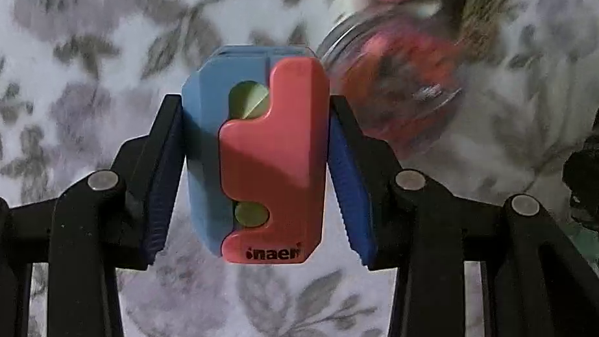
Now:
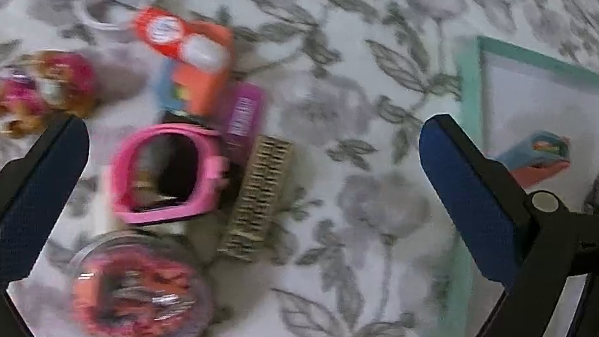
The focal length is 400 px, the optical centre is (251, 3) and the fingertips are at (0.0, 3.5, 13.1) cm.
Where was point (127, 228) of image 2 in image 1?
[384, 4]
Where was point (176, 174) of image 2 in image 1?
out of view
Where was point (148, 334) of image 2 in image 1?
[403, 136]
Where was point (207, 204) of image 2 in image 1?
out of view
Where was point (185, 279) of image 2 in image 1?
[452, 64]
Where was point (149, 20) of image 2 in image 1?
out of view
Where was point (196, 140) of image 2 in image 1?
out of view
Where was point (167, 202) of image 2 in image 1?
out of view
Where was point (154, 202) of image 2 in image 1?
out of view
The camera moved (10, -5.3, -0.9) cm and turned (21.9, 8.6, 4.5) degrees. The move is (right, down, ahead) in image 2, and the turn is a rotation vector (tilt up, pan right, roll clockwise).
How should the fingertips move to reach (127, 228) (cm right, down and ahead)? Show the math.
Same point in image 1: (384, 4)
Lens distortion: too large to triangulate
Estimated depth ≈ 18.1 cm
Right of the camera ≈ -6.6 cm
Down from the camera ≈ 11.9 cm
From the fingertips = (right, down, depth) - fingertips = (-6.6, 11.9, 18.1) - (0.0, 3.5, 13.1) = (-6.6, 8.4, 5.0) cm
Between the fingers? no
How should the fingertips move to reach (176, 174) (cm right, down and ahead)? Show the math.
Same point in image 1: out of view, so can't triangulate
Estimated depth ≈ 18.3 cm
Right of the camera ≈ -3.7 cm
Down from the camera ≈ 8.5 cm
From the fingertips = (right, down, depth) - fingertips = (-3.7, 8.5, 18.3) - (0.0, 3.5, 13.1) = (-3.7, 5.0, 5.2) cm
Between the fingers? no
